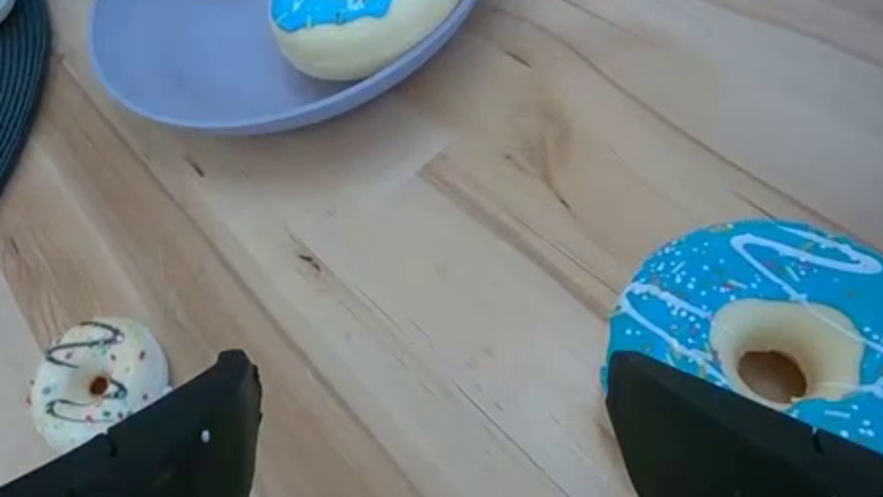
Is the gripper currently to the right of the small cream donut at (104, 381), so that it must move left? Yes
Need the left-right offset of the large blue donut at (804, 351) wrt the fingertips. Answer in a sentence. The horizontal offset in the image from the tool tip to the large blue donut at (804, 351) is 3.8 inches right.
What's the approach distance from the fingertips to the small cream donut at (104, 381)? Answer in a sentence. The forward distance from the fingertips along the gripper's pointing direction to the small cream donut at (104, 381) is 3.7 inches.
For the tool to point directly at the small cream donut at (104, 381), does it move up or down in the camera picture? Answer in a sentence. For the jaws to point directly at the small cream donut at (104, 381), the camera frame direction is down.
